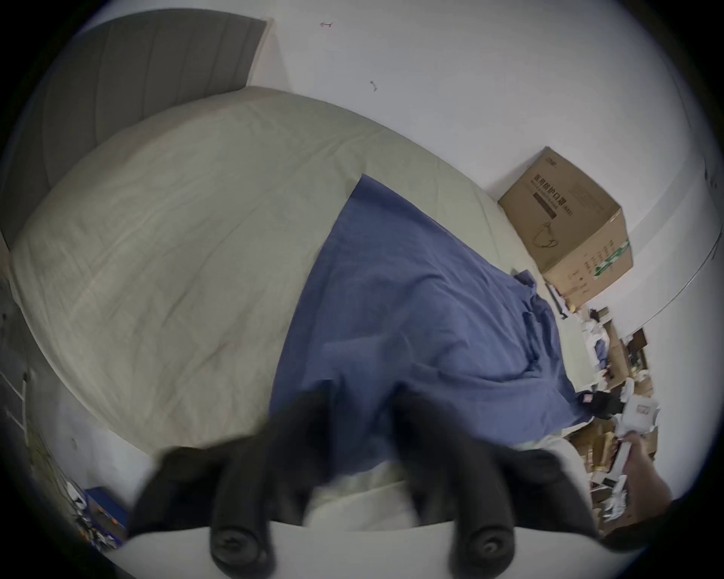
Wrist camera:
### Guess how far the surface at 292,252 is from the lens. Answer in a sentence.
Along the camera's viewing axis, the surface at 292,252 is 22.8 centimetres out.

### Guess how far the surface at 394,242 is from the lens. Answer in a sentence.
Along the camera's viewing axis, the surface at 394,242 is 29.9 centimetres out.

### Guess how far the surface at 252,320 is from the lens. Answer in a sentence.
Along the camera's viewing axis, the surface at 252,320 is 17.2 centimetres out.

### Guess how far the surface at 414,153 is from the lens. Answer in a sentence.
Along the camera's viewing axis, the surface at 414,153 is 71.2 centimetres out.

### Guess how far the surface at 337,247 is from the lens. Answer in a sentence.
Along the camera's viewing axis, the surface at 337,247 is 25.6 centimetres out.

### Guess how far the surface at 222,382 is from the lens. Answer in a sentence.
Along the camera's viewing axis, the surface at 222,382 is 13.3 centimetres out.

